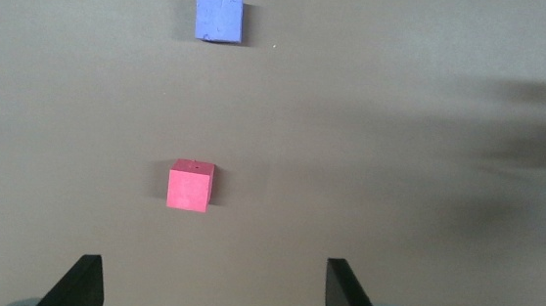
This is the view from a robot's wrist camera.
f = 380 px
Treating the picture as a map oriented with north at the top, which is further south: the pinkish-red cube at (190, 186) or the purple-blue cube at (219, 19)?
the pinkish-red cube

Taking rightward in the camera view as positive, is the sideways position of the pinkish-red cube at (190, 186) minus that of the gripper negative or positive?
negative

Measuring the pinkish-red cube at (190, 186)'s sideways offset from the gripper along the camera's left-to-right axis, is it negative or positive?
negative

